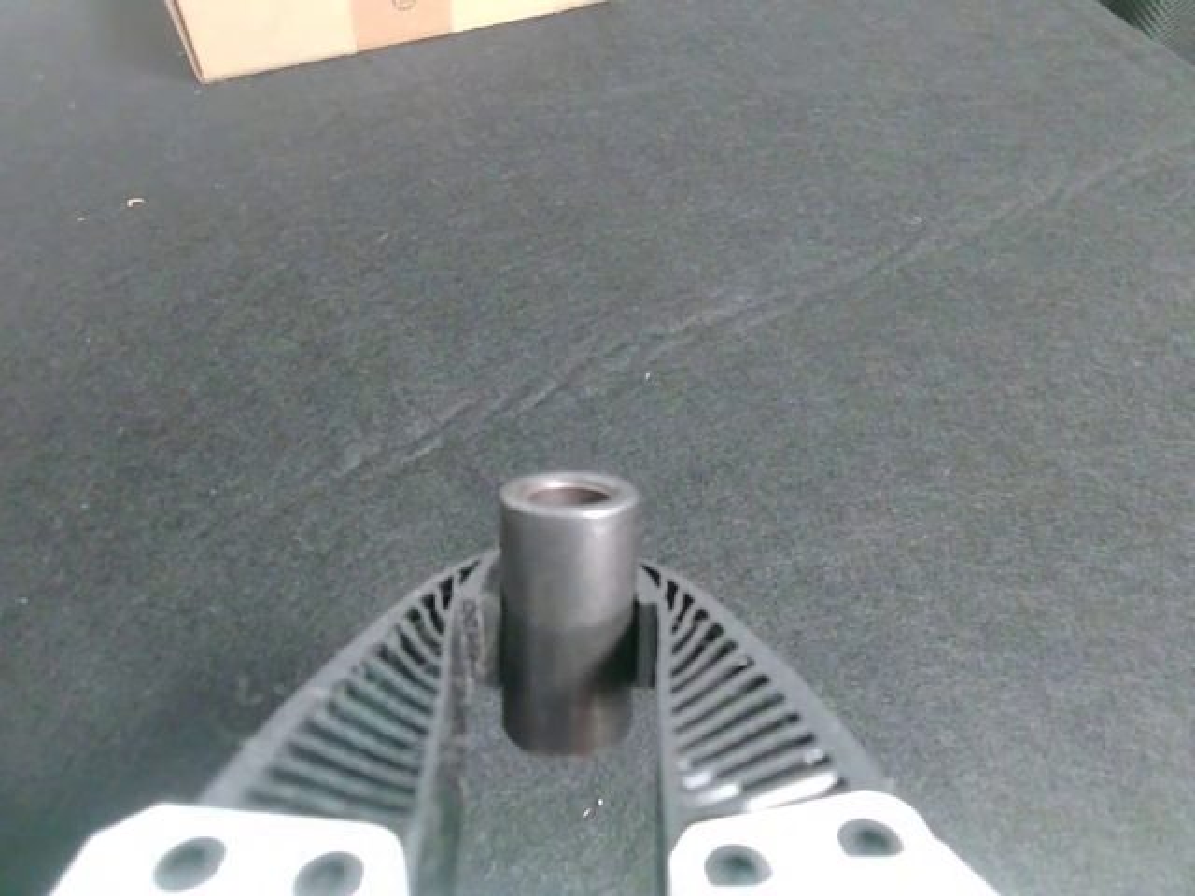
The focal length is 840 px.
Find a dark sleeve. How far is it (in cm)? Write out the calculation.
Pixel: (566, 598)
Endpoints: (569, 473), (569, 755)
Apparent span = 755 − 473 = 282 px
Physical span ≈ 4.1 cm
Distance = focal length × physical span ÷ apparent span = 840 × 4.1 ÷ 282 = 12.2 cm
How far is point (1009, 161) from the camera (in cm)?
34.8
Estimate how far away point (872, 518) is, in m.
0.247
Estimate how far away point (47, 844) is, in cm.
18.5
